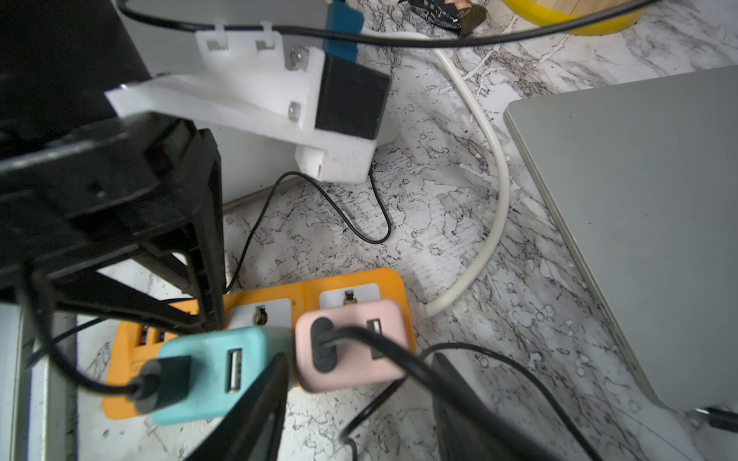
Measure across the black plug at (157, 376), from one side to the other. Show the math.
True size ≈ 1.4 cm
Opposite edges: (152, 360), (168, 406)
Size in the image = sqrt((168 - 152)^2 + (406 - 360)^2) = 49 px
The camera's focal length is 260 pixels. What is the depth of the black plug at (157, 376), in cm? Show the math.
Depth = focal length * true size / size in the image = 260 * 1.4 / 49 = 7.4 cm
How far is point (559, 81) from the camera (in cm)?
24.7
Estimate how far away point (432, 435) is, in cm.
14.3
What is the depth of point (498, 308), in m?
0.169
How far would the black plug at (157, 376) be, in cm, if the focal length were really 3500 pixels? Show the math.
Depth = focal length * true size / size in the image = 3500 * 1.4 / 49 = 100.0 cm
